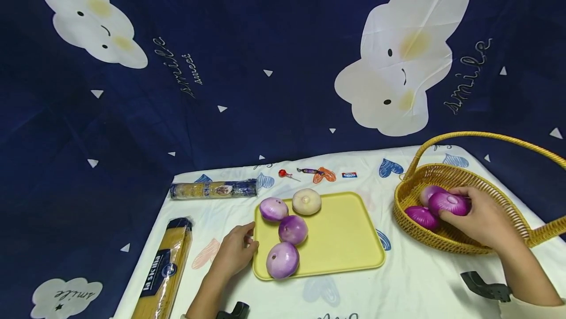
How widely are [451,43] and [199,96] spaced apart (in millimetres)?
610

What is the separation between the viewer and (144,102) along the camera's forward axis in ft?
1.727

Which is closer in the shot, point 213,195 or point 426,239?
point 426,239

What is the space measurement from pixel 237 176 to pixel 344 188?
1.142ft

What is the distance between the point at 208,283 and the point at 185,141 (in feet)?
1.426

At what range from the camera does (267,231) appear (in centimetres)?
54.0

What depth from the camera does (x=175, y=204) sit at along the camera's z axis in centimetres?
63.1

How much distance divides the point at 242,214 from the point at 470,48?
72.2 centimetres

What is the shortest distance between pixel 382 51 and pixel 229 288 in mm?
674

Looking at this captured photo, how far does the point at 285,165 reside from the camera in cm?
72.0

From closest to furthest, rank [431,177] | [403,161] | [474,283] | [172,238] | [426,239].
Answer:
[474,283]
[426,239]
[172,238]
[431,177]
[403,161]

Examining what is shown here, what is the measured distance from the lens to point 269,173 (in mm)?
692

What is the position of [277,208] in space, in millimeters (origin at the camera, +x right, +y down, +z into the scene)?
(-29, 137, 529)

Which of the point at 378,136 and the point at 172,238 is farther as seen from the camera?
the point at 378,136

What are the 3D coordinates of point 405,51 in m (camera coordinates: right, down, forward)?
(0.281, -0.286, 0.498)

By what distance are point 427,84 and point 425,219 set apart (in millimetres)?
391

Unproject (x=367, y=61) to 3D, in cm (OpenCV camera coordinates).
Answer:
(17.5, -24.3, 46.2)

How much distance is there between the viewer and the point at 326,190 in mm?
617

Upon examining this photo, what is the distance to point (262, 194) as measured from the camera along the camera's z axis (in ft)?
2.065

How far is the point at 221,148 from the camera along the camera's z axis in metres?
0.671

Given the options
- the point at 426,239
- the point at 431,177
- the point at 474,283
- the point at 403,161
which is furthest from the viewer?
the point at 403,161

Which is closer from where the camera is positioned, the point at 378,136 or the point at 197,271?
the point at 197,271

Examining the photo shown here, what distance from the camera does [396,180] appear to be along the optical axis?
2.070ft
